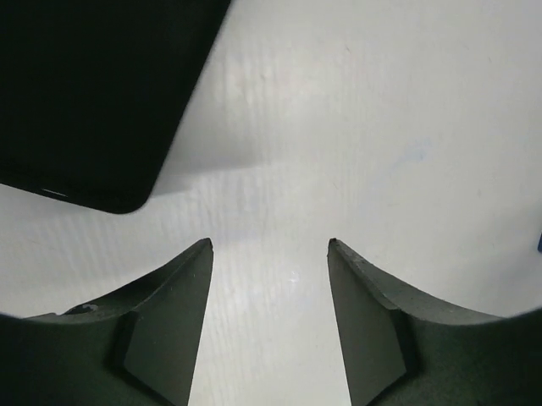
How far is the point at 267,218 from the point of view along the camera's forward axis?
0.654 ft

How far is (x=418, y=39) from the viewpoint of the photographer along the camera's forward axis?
183 millimetres

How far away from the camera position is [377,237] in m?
0.239

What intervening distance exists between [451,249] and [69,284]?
278 millimetres

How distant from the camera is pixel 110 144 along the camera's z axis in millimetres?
151

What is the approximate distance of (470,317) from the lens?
64 mm

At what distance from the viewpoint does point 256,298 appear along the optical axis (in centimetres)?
22.4

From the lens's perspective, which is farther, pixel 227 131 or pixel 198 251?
pixel 227 131

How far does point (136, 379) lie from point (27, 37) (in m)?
0.132

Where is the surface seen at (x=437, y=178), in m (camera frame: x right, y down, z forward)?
(0.117, -0.022, 0.235)

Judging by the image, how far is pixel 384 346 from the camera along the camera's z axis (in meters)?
0.076

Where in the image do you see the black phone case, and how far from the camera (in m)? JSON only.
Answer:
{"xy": [85, 94], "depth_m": 0.139}

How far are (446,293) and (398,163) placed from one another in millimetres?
157

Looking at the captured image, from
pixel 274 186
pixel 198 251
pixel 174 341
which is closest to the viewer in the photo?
pixel 174 341

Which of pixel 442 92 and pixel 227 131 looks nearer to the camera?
pixel 227 131

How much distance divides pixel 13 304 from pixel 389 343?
0.609 feet

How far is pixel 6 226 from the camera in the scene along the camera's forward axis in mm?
151

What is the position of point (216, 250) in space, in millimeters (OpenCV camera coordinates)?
(-34, 25, 197)
